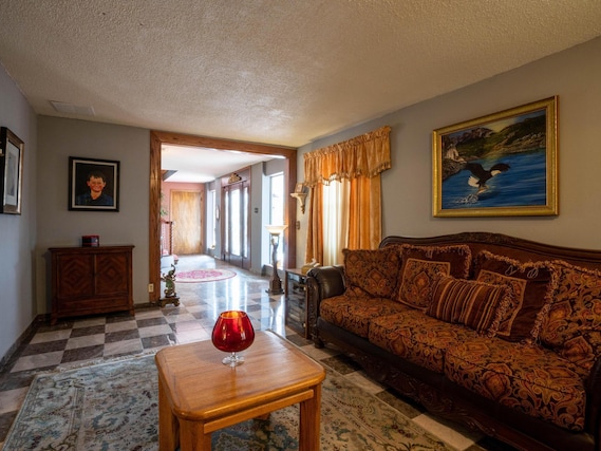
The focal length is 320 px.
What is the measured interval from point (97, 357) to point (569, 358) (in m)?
3.36

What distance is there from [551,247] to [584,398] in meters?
1.21

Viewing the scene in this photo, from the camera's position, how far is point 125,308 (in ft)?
12.9

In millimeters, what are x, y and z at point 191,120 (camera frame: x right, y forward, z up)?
(-1356, 3923, 1301)

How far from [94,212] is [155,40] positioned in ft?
8.94

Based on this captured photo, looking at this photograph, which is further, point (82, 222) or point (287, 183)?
point (287, 183)

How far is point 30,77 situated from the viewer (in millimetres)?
2756

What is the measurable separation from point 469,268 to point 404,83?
170 centimetres

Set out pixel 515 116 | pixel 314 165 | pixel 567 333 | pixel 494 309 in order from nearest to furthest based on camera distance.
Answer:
pixel 567 333 → pixel 494 309 → pixel 515 116 → pixel 314 165

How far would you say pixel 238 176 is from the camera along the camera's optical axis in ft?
25.4

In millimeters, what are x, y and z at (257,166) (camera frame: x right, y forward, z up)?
(-961, 6980, 1307)

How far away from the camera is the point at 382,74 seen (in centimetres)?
266

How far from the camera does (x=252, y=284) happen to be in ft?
19.4

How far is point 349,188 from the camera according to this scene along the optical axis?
13.6ft

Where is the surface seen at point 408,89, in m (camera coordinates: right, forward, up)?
(1.00, 2.96, 1.27)

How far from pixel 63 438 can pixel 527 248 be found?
321 cm

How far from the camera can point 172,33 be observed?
2080 millimetres

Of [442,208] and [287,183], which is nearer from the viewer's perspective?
[442,208]

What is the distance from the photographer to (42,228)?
12.4 ft

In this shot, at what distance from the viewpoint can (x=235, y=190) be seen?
8172 mm

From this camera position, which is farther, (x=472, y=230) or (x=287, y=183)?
(x=287, y=183)

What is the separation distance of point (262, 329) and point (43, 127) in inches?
139

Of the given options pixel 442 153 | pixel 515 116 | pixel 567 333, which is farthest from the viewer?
pixel 442 153
